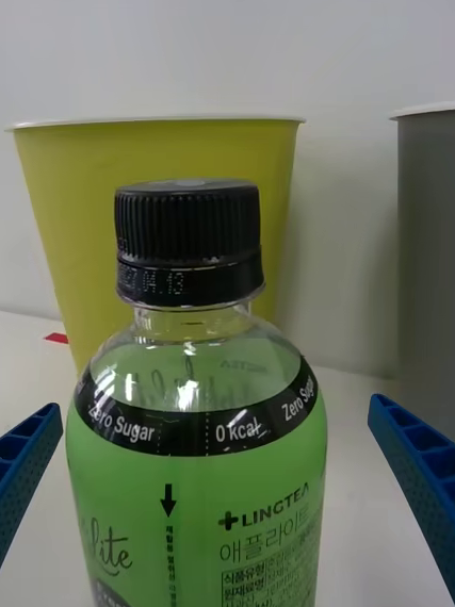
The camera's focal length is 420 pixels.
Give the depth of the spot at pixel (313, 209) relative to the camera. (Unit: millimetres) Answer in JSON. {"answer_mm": 374}
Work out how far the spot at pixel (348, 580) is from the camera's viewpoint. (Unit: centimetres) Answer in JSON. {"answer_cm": 21.9}
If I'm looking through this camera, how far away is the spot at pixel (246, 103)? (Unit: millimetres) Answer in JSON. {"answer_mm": 357}
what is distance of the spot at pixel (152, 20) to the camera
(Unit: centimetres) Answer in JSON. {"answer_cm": 35.6}
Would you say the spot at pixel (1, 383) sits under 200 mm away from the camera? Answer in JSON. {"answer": false}
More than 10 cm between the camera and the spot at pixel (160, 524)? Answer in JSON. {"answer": false}
